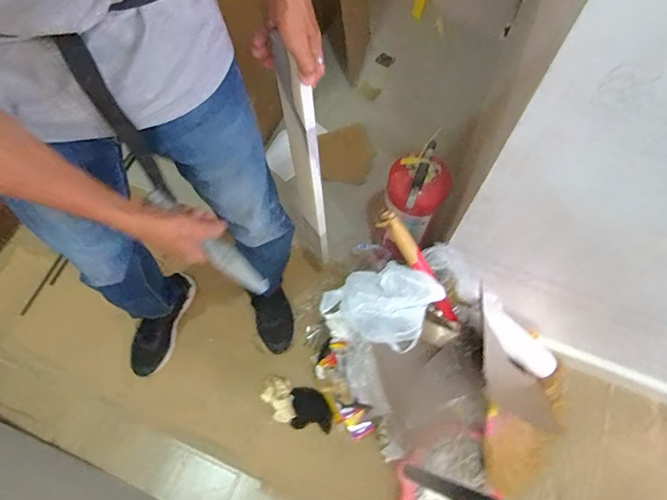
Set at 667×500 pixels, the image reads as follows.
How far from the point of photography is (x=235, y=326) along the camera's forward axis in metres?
1.174

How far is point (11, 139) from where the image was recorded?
0.384 meters

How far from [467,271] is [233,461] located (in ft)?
2.369

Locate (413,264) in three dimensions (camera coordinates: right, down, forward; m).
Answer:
(0.147, 0.027, 0.804)

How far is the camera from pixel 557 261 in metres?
0.796

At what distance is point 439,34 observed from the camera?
1694 mm

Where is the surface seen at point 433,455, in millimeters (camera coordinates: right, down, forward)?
(230, 473, 1004)

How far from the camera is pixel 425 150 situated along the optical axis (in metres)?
0.895

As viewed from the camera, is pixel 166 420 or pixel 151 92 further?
pixel 166 420

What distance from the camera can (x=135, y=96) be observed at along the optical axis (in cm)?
46.4

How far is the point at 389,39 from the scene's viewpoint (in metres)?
1.688

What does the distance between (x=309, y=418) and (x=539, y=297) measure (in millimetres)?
602

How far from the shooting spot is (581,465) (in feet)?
3.633

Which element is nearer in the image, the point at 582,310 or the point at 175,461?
the point at 582,310

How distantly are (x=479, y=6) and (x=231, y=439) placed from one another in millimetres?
1776

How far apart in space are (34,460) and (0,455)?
83 millimetres

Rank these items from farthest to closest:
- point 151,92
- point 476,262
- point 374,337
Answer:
point 476,262, point 374,337, point 151,92

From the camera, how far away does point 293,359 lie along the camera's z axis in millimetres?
1127

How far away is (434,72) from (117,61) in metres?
1.466

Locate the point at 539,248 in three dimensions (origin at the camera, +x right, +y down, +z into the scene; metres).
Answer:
(0.368, -0.003, 0.779)

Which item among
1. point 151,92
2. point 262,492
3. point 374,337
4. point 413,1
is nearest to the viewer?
point 151,92

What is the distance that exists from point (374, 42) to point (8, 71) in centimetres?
147.1

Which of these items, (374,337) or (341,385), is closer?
(374,337)
